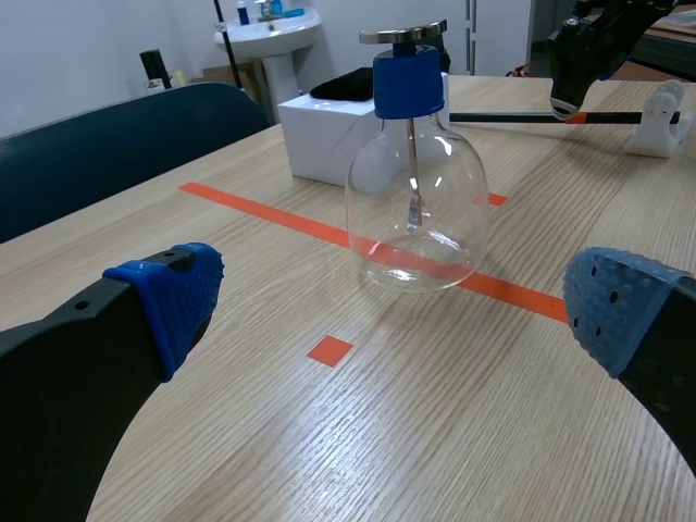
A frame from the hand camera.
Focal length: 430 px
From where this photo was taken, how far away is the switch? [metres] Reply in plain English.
This image doesn't seem to have a switch in it.
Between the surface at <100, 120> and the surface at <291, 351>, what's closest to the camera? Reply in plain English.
The nearer one is the surface at <291, 351>.
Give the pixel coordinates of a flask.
<415, 208>
